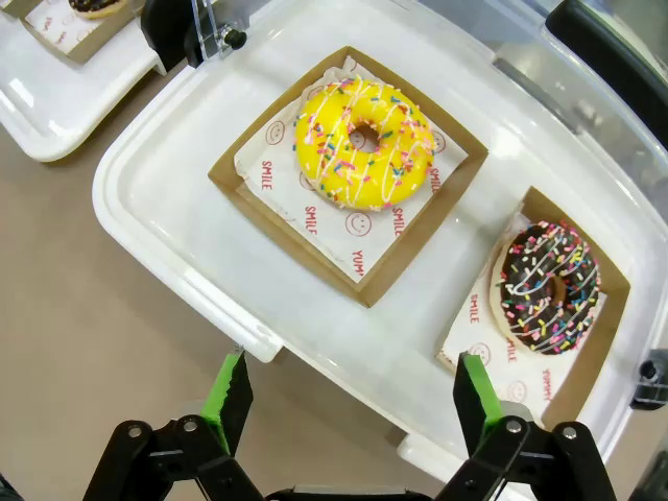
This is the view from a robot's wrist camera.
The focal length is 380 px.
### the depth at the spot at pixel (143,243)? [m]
0.219

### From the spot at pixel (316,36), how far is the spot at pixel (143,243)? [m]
0.213

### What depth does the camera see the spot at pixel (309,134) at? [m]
0.228

